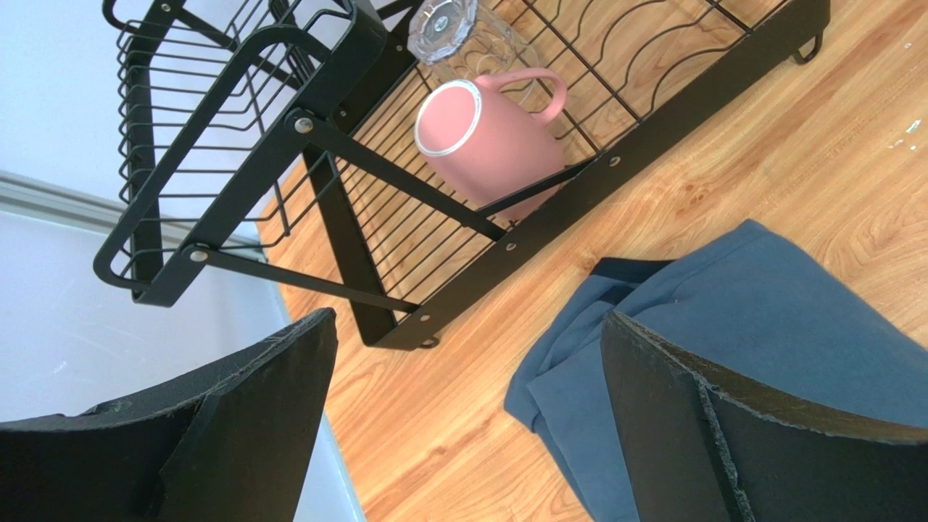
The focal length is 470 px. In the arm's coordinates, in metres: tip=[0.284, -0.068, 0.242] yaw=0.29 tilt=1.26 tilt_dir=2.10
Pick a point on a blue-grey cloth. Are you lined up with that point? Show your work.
Blue-grey cloth: pixel (752, 327)
Where the gripper would land, going straight down: (665, 374)
Offset right in the picture ≈ 0.061 m
Offset up in the picture ≈ 0.022 m
Picture right, in the arm's axes = (cos(yaw), sin(yaw)) = (cos(0.29), sin(0.29)) = (0.958, 0.286)
Picture up, in the arm's axes = (-sin(yaw), cos(yaw)) = (-0.286, 0.958)
Move = offset right × picture right + offset up × picture up = 0.061 × (0.958, 0.286) + 0.022 × (-0.286, 0.958) = (0.052, 0.039) m
Goal = tip + move = (0.284, -0.068) + (0.052, 0.039) = (0.336, -0.029) m
Distance to move = √(0.052² + 0.039²) = 0.065 m
Lined up (within 0.02 m)? 0.065 ≥ 0.02, so no
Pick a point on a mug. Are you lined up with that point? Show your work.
Mug: pixel (491, 135)
Where the gripper would land, going straight down: (665, 374)
Offset right in the picture ≈ -0.065 m
Offset up in the picture ≈ 0.152 m
Picture right, in the arm's axes = (cos(yaw), sin(yaw)) = (cos(0.29), sin(0.29)) = (0.958, 0.286)
Picture up, in the arm's axes = (-sin(yaw), cos(yaw)) = (-0.286, 0.958)
Move = offset right × picture right + offset up × picture up = -0.065 × (0.958, 0.286) + 0.152 × (-0.286, 0.958) = (-0.106, 0.127) m
Goal = tip + move = (0.284, -0.068) + (-0.106, 0.127) = (0.178, 0.059) m
Distance to move = √((-0.106)² + 0.127²) = 0.165 m
Lined up (within 0.02 m)? 0.165 ≥ 0.02, so no
